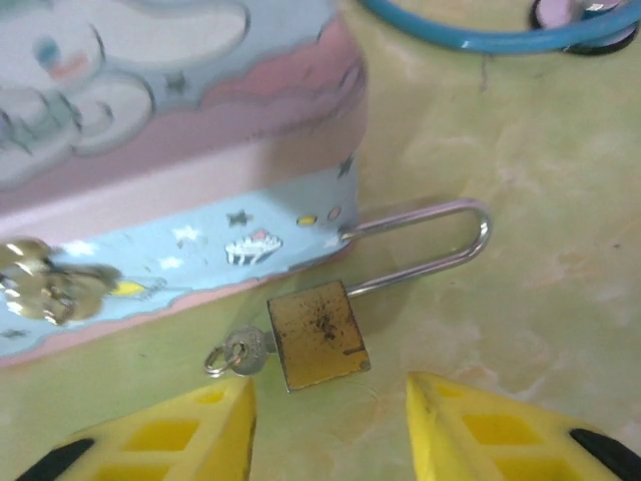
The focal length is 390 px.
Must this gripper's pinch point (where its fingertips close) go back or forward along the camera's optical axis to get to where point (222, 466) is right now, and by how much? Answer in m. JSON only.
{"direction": "back", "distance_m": 0.022}

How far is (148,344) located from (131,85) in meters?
0.089

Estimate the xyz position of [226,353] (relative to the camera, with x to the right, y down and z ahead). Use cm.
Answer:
(-3.3, 3.8, 13.2)

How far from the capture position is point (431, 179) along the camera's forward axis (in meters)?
0.154

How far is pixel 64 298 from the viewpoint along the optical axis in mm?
97

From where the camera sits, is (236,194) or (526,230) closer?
(236,194)

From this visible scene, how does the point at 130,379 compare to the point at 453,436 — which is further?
the point at 130,379

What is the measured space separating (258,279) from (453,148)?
9.4 centimetres

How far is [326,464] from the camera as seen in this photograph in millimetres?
116

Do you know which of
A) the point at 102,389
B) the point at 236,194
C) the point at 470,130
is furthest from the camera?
the point at 470,130

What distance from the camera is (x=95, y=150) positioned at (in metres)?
0.077

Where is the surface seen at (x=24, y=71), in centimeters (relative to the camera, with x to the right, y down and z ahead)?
(-6.8, -3.8, 8.8)

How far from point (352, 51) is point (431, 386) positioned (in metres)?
0.072

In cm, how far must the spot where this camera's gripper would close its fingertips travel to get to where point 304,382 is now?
2.4

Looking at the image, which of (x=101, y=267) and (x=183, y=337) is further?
(x=183, y=337)

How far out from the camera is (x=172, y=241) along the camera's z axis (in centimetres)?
9.8

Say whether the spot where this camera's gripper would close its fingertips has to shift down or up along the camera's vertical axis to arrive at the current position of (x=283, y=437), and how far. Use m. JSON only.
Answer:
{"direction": "down", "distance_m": 0.024}

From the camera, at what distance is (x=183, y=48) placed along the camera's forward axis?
0.283ft

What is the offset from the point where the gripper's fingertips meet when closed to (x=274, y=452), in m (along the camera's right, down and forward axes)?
(-0.016, 0.028, 0.025)

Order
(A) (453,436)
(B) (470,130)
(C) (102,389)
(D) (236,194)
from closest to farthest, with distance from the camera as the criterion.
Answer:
(A) (453,436) < (D) (236,194) < (C) (102,389) < (B) (470,130)

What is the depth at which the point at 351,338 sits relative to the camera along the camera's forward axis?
119 millimetres

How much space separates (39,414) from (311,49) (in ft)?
0.468

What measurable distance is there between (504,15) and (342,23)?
0.147 m

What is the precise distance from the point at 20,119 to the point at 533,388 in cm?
15.2

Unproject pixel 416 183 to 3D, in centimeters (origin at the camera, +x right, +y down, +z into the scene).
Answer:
(3.7, -2.3, 15.3)

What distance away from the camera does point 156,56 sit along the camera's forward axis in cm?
8.6

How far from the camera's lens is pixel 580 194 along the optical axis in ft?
0.477
